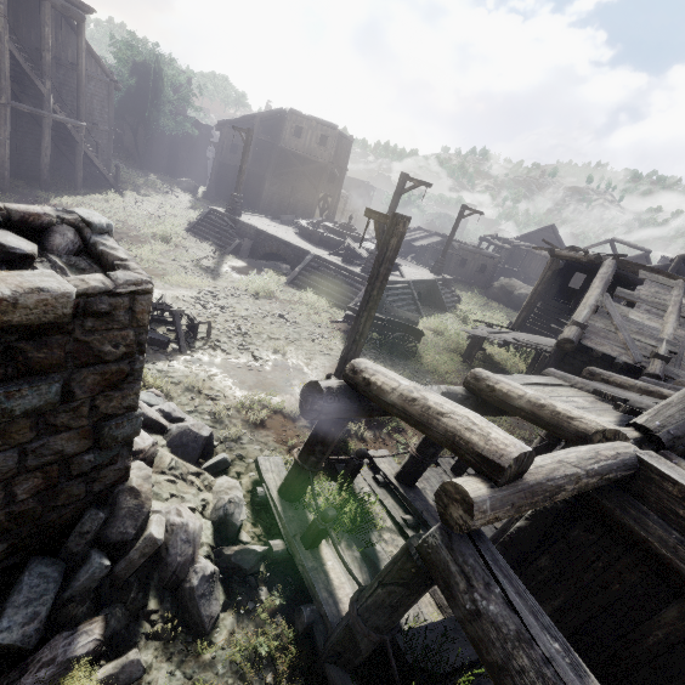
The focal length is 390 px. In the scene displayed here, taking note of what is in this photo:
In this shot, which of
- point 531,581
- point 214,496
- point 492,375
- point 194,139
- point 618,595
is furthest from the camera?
point 194,139

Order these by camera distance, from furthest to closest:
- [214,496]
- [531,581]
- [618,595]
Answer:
[214,496], [531,581], [618,595]

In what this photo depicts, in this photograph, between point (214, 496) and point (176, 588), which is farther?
point (214, 496)

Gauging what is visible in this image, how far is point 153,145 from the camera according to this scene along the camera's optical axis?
4344 centimetres

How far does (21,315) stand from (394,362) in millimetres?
11990

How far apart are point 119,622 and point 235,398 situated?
200 inches

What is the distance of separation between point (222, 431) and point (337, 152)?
3628 centimetres

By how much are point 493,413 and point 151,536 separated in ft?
17.9

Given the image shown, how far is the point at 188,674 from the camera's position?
12.6 ft

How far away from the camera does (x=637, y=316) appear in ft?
48.8

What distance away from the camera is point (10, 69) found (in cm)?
1828

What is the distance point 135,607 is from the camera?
3986 mm

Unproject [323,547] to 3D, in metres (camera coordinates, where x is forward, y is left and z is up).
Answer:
(5.41, 0.28, -2.86)

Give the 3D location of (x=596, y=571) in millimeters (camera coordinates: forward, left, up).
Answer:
(4330, -2731, -2470)

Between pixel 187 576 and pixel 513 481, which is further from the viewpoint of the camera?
pixel 187 576

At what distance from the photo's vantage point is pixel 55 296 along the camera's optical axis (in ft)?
9.27

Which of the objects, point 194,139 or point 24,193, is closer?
point 24,193

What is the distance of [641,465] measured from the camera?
4.09 m

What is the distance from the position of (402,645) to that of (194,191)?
3885 centimetres

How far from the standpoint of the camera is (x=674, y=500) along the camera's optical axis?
385 centimetres

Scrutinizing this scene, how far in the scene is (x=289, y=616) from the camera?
4.84m

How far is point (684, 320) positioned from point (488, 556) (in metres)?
16.4

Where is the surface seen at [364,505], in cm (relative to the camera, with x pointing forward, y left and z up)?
(627, -34, -263)
